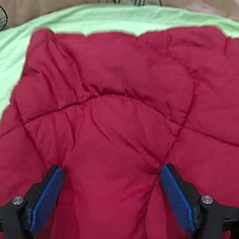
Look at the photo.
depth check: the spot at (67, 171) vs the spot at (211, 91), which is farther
the spot at (211, 91)
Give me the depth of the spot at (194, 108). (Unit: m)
0.153 m
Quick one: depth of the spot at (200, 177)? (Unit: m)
0.115 m
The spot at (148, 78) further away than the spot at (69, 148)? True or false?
true
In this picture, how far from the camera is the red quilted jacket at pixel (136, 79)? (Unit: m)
0.166 m
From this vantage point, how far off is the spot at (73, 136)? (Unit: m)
0.138 m
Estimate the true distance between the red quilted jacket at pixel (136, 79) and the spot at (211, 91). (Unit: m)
0.083 m
